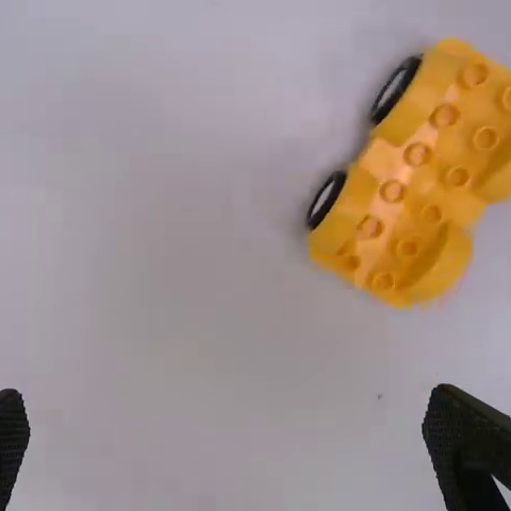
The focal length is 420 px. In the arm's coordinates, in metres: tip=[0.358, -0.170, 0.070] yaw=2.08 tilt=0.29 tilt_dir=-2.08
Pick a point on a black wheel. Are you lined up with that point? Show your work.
Black wheel: at (328, 198)
Where the gripper would land: (260, 287)
Error right in the image ≈ 0.027 m
Error up in the image ≈ 0.042 m
Image right, in the arm's axes = (cos(yaw), sin(yaw)) = (cos(2.08), sin(2.08)) = (-0.487, 0.873)
Image up, in the arm's axes = (-sin(yaw), cos(yaw)) = (-0.873, -0.487)
Move = error right × image right + error up × image up = 0.027 × (-0.487, 0.873) + 0.042 × (-0.873, -0.487) = (-0.050, 0.003) m
Target = tip + move = (0.358, -0.170) + (-0.050, 0.003) = (0.308, -0.167) m
Length of the move = √((-0.050)² + 0.003²) = 0.050 m
Lined up (within 0.02 m)? 0.050 ≥ 0.02, so no
